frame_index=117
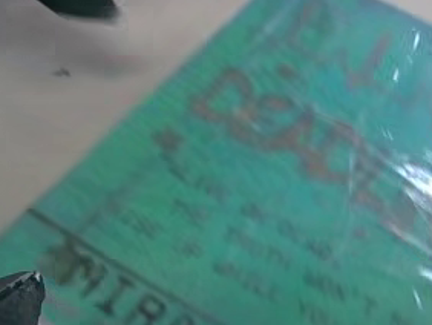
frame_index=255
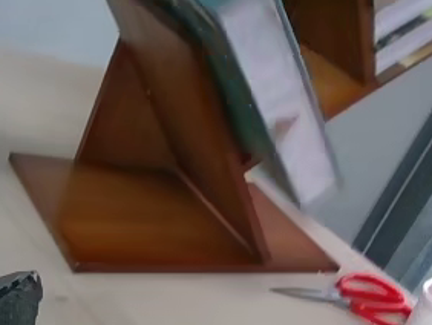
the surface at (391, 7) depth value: 42.1 cm
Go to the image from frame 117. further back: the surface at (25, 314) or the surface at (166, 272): The surface at (166, 272)
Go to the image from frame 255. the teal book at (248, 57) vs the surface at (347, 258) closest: The teal book at (248, 57)
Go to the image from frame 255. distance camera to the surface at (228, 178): 47.5 cm
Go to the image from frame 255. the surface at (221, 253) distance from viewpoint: 48.4 cm
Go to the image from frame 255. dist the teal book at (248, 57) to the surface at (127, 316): 17.1 cm
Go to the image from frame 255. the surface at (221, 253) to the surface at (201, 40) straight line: 18.6 cm
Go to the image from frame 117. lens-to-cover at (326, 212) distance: 19.6 cm
